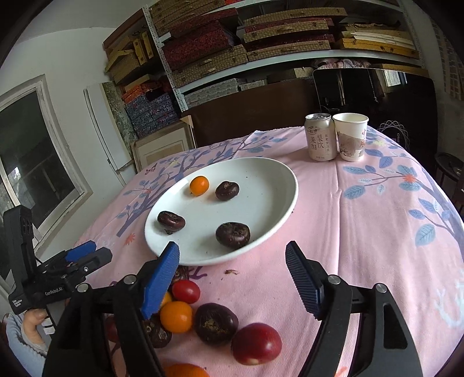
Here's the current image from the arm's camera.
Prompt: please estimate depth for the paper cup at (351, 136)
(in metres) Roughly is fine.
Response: 0.26

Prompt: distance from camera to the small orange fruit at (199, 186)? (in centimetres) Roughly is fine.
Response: 34

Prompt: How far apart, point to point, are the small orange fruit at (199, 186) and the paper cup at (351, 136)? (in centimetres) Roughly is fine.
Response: 30

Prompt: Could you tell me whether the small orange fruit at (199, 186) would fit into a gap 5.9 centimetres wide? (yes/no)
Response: Yes.

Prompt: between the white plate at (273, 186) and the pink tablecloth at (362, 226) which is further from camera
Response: white plate

